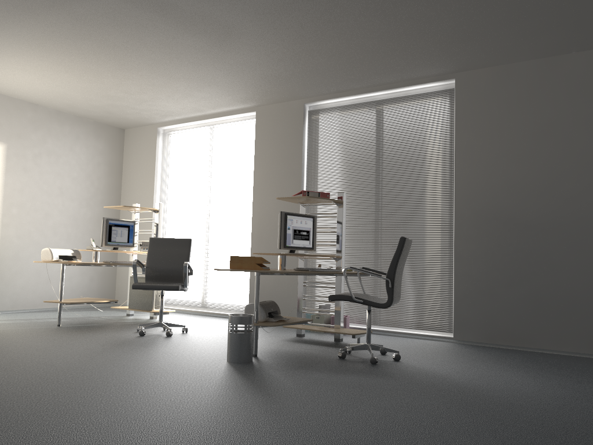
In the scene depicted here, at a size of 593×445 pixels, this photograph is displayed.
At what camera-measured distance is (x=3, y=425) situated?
2414mm

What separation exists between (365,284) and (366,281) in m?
0.04

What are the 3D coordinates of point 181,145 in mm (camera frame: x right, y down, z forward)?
(-1827, -1220, 8163)

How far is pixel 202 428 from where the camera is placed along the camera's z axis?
2460mm

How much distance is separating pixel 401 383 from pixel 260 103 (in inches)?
185

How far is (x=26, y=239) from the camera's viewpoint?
7.31m

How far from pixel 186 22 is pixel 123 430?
12.1 ft

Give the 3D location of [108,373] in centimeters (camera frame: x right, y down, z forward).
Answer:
(-130, 105, 357)

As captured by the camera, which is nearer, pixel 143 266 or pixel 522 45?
pixel 522 45

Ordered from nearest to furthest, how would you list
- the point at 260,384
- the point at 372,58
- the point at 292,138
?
the point at 260,384 → the point at 372,58 → the point at 292,138

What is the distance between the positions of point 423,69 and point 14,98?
219 inches

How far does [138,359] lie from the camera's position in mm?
4085

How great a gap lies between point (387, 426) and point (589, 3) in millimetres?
3779

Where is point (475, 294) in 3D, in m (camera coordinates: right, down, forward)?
(1.90, 0.77, 5.48)

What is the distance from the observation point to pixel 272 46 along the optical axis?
17.1 feet

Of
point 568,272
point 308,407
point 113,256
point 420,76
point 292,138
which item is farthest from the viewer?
point 113,256

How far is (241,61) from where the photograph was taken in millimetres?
5632

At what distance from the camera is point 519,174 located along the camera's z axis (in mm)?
5336

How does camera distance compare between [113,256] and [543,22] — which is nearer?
[543,22]

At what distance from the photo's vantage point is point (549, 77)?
5260 mm

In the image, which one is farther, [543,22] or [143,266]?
[143,266]

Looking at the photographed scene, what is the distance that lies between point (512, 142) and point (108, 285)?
6461 mm

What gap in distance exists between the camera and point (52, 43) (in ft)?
17.5
